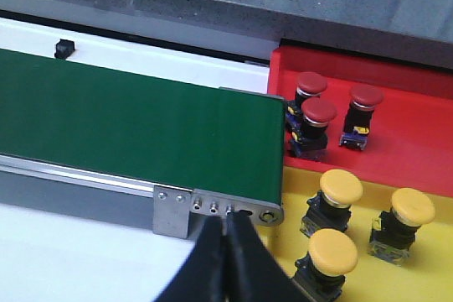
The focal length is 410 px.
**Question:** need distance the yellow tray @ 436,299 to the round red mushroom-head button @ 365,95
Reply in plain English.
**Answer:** roughly 216 millimetres

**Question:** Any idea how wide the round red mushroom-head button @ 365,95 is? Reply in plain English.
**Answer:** Close to 37 millimetres.

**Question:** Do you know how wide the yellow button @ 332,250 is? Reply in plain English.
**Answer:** About 37 millimetres across.

